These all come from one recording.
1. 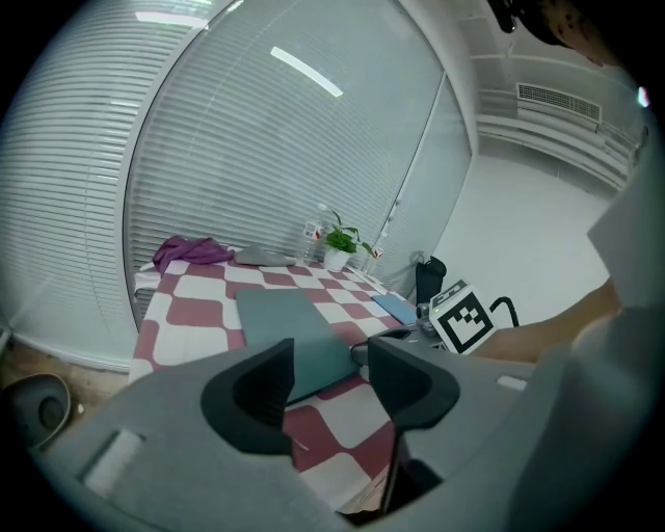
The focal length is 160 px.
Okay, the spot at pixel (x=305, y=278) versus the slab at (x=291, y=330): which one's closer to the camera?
slab at (x=291, y=330)
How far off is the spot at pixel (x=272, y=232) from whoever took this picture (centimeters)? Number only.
56.1
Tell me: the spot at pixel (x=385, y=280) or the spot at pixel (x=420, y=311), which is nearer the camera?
spot at pixel (x=420, y=311)
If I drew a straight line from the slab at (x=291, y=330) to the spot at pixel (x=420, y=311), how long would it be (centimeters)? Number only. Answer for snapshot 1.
20.3
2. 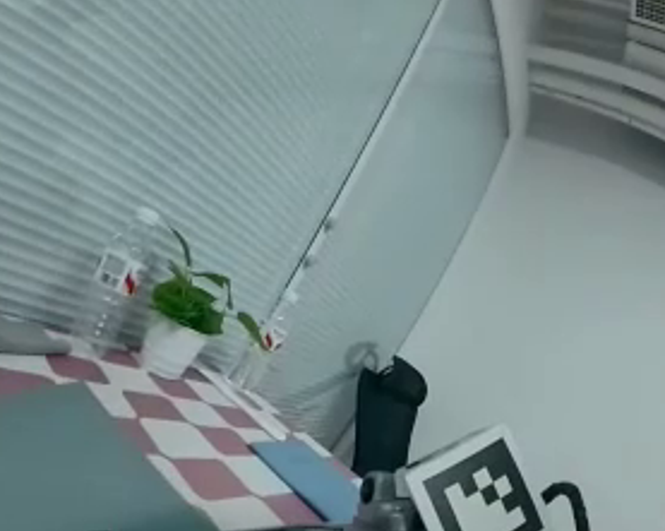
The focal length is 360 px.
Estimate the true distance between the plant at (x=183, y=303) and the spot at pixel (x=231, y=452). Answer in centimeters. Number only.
24.8
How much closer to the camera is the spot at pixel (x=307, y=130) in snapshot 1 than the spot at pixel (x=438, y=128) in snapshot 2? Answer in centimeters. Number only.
89.4
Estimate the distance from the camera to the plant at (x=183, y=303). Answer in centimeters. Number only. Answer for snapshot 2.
53.5
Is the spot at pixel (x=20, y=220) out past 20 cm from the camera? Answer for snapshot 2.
yep
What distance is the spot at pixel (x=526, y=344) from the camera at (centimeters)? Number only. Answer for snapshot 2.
174.7
